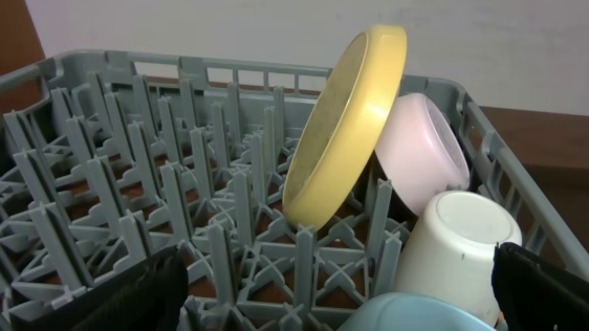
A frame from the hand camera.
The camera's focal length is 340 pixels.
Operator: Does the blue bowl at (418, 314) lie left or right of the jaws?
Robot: I'm going with right.
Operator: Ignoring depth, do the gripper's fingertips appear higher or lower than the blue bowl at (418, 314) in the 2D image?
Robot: The gripper's fingertips are higher in the 2D image.
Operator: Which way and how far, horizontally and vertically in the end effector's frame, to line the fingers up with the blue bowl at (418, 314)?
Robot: It's 3.6cm right and 5.8cm down in the gripper's frame.
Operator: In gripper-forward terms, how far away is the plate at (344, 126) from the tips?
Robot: Roughly 11.7cm.
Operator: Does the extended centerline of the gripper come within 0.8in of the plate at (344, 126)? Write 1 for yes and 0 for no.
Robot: 1
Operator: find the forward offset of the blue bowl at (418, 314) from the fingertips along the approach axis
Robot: About 2.7cm, forward only.
